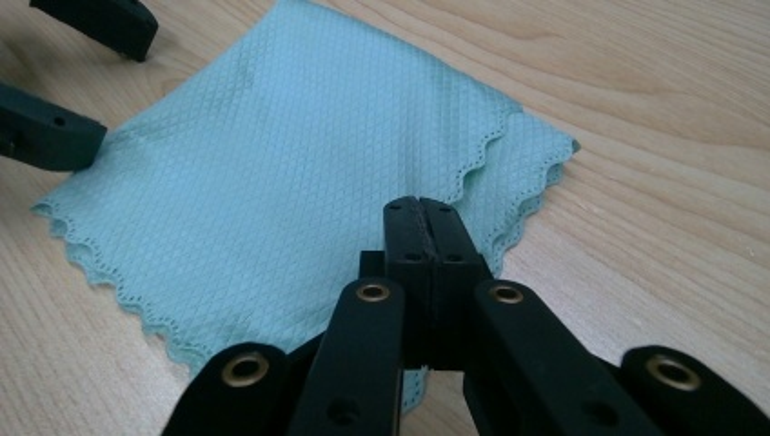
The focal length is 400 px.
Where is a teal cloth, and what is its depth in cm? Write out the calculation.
Position in the image: (217, 217)
Edge pixels: (143, 328), (465, 76)
Apparent size = √((465 − 143)² + (328 − 76)²) = 409 px
Physical size ≈ 12.9 cm
Distance from the camera = focal length × physical size ÷ apparent size = 400 × 12.9 ÷ 409 = 12.6 cm
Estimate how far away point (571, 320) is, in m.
0.108
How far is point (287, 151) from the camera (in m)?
0.138
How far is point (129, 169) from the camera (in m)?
0.136
